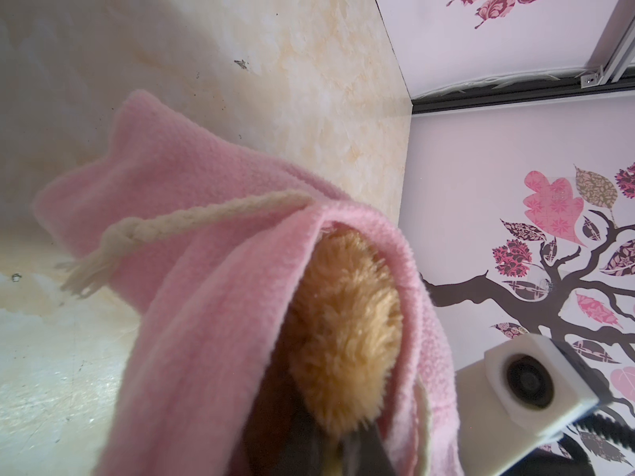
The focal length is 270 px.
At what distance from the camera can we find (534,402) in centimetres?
11.8

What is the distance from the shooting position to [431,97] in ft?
2.509

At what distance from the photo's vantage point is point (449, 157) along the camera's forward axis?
0.735 meters

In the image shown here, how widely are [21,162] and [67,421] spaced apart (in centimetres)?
13.6

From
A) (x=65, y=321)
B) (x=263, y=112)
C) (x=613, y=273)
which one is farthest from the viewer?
(x=613, y=273)

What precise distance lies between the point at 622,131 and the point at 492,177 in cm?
26.2

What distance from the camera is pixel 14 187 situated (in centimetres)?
13.4

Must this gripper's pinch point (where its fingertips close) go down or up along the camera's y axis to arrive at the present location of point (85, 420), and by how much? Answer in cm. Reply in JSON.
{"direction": "down", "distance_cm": 5.5}

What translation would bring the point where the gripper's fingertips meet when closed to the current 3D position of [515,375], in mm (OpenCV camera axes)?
(92, 15, 30)

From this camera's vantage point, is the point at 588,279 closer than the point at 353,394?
No

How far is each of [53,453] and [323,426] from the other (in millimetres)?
189

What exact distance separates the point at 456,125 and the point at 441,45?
0.218 m

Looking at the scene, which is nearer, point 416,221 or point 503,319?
point 503,319

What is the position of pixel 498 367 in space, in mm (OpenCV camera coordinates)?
(90, 60, 131)

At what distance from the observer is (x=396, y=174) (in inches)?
25.95

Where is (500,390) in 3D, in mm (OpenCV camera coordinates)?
(89, 69, 129)

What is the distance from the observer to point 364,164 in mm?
487

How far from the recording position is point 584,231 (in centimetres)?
57.0

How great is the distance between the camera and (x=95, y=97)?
15.4 cm

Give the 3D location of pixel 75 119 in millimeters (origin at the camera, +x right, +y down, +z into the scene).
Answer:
(-133, -61, 149)

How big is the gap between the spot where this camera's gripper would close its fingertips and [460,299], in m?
0.696

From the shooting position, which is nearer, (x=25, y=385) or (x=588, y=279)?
(x=25, y=385)

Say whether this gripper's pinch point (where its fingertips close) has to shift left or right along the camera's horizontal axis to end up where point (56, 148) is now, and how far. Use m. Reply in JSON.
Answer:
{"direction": "left", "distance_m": 0.141}

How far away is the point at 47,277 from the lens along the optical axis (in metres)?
0.148

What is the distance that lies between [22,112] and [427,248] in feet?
2.485

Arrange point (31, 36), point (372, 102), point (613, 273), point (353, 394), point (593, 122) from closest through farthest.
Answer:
point (353, 394), point (31, 36), point (372, 102), point (613, 273), point (593, 122)

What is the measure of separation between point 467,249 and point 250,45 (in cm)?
66.4
